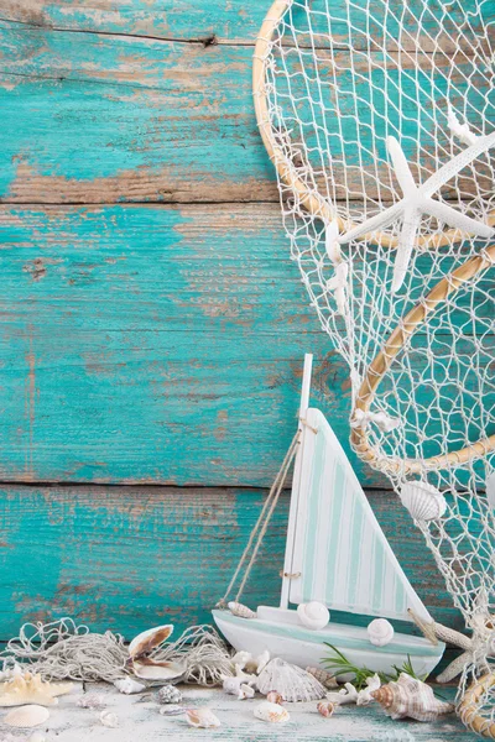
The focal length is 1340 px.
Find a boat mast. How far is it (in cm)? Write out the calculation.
Position in the image: (297, 481)
Endpoints: (282, 607), (309, 353)
Apparent size = √((309 - 282)² + (607 - 353)²) = 255 px
True size ≈ 20.5 cm
Depth = focal length × true size / apparent size = 1340 × 20.5 / 255 = 107.7 cm
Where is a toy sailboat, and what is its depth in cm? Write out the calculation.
Position in the image: (332, 565)
Endpoints: (307, 355), (349, 659)
Apparent size = √((349 - 307)² + (659 - 355)²) = 307 px
True size ≈ 23.9 cm
Depth = focal length × true size / apparent size = 1340 × 23.9 / 307 = 104.3 cm
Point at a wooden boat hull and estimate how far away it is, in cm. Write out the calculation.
Position in the image: (314, 648)
Endpoints: (218, 626), (438, 658)
Apparent size = √((438 - 218)² + (658 - 626)²) = 222 px
True size ≈ 17.0 cm
Depth = focal length × true size / apparent size = 1340 × 17.0 / 222 = 102.6 cm
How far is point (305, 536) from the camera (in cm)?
105.4
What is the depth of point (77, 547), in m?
1.106
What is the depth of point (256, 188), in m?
1.115
